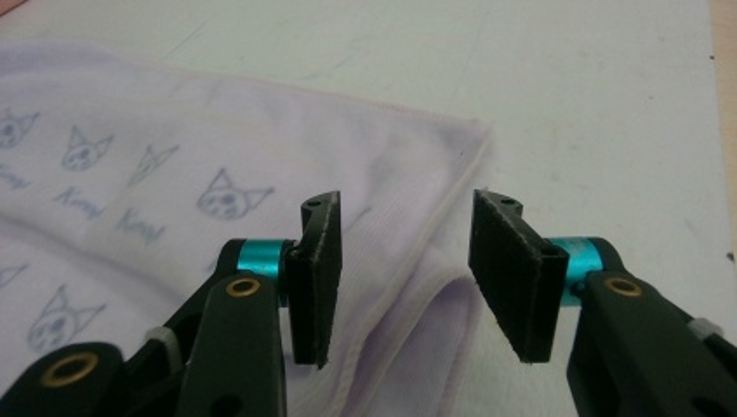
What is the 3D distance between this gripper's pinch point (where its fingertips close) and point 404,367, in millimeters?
43

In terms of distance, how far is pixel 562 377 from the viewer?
122mm

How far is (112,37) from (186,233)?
227mm

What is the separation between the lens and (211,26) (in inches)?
11.26

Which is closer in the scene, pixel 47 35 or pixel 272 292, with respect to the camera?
pixel 272 292

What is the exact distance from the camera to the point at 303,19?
0.899 feet

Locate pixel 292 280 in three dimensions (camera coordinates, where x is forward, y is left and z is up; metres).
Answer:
(0.073, 0.015, -0.014)

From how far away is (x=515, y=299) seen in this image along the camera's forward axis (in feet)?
0.258

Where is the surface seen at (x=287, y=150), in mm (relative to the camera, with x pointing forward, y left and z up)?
(199, 42, 30)

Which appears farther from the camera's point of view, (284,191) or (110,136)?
(110,136)

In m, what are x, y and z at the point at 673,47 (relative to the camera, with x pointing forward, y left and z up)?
(0.209, -0.170, 0.089)

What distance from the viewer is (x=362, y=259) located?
0.484ft

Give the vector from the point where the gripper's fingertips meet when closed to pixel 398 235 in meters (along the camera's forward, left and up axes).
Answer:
(0.045, -0.004, -0.005)

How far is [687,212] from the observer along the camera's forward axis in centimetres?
15.1

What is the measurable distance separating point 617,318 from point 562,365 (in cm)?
7.7

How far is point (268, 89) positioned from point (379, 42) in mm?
79

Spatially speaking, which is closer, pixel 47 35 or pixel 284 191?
pixel 284 191

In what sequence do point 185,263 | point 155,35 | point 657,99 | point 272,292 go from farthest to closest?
point 155,35 → point 657,99 → point 185,263 → point 272,292

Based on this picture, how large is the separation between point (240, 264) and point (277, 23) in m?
0.250

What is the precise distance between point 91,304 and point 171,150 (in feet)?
0.287

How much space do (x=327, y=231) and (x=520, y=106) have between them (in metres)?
0.153

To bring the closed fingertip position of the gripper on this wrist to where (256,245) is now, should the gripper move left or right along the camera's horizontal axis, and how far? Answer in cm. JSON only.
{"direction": "left", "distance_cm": 3.3}

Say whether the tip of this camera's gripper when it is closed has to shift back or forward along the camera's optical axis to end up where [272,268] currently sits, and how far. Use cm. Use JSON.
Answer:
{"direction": "back", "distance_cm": 3.4}

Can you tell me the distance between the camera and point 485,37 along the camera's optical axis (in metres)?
0.234

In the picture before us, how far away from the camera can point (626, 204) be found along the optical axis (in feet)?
0.512

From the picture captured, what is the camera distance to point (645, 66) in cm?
20.2

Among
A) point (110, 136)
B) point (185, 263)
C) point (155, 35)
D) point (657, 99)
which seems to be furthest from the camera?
point (155, 35)
